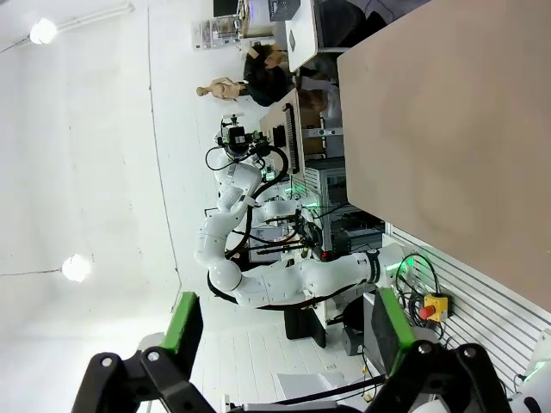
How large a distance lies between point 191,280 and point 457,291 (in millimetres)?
4536

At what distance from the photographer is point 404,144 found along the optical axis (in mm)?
797

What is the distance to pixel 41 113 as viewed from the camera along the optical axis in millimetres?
3797

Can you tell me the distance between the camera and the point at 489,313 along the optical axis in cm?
66.7

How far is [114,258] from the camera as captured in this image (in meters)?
4.494

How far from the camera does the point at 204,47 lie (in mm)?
4210

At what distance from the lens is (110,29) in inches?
149.89

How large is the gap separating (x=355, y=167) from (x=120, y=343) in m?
3.774

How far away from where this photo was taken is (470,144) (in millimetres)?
543

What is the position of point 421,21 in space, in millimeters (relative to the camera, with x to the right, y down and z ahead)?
(346, -455, 595)

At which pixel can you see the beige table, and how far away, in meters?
[465, 130], 0.549 meters

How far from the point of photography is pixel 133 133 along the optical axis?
4231 mm

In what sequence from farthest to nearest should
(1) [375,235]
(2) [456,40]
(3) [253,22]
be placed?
(3) [253,22] > (1) [375,235] > (2) [456,40]

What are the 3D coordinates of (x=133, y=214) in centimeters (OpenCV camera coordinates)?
(-220.5, 4.6, 444.7)

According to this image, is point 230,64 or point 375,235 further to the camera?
point 230,64

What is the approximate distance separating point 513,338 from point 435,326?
0.372 meters

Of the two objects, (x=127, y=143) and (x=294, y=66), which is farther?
(x=127, y=143)

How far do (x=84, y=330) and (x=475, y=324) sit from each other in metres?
4.588
